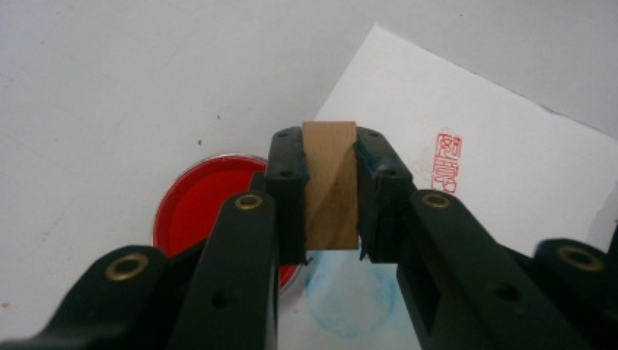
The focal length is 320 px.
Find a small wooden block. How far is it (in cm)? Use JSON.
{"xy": [328, 136], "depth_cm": 10.2}
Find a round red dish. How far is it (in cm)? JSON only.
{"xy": [217, 178], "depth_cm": 16.4}
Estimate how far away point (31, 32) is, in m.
0.203
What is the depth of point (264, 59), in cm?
19.1
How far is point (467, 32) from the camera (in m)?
0.188
